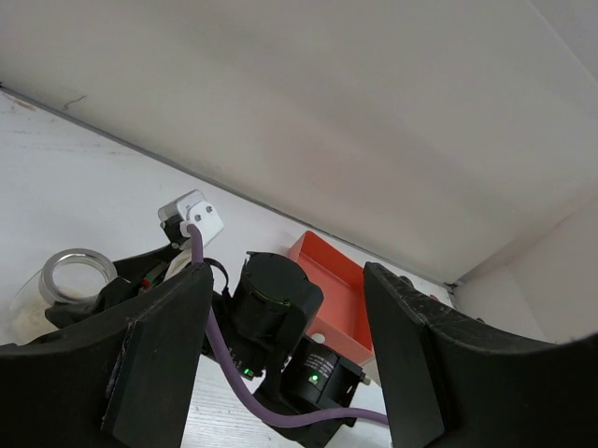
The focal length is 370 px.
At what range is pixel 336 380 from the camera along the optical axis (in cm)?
32.1

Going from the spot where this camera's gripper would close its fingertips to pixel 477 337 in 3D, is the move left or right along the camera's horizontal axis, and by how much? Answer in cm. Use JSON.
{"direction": "right", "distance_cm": 4.0}

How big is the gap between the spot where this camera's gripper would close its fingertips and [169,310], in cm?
5.7

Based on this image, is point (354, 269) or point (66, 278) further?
point (354, 269)

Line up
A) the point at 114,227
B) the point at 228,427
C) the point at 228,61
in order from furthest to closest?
the point at 228,61 > the point at 114,227 > the point at 228,427

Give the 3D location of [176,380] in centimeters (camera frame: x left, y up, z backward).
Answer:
(3.7, -4.4, -10.6)

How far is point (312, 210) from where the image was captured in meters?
0.83

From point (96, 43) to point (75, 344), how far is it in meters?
0.63

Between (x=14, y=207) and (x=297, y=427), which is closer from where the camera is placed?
(x=297, y=427)

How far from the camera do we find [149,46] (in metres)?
0.56

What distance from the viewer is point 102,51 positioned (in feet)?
1.83

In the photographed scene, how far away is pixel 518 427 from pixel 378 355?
7.2cm

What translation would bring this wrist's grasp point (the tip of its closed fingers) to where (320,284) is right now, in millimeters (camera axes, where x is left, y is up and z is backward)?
(-42, -93, -577)

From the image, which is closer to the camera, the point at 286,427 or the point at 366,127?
the point at 286,427

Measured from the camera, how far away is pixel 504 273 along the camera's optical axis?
1.01 m

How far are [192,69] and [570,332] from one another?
0.96 meters

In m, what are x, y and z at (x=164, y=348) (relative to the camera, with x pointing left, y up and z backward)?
(0.037, -0.032, -0.098)

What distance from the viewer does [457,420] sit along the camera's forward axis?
6.6 centimetres

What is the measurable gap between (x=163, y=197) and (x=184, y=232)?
37.2cm

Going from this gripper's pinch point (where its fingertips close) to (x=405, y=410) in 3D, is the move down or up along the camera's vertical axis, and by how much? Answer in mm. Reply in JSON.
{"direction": "down", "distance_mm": 29}

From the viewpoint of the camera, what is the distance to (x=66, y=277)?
0.36 metres

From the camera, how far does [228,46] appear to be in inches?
22.25

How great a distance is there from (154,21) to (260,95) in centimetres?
18.9

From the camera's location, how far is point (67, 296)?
0.35 meters

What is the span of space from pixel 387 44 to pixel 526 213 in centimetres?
57.4

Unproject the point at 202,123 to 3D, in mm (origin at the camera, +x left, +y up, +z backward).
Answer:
(179, 191, -657)

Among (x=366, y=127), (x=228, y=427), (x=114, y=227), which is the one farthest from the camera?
(x=366, y=127)
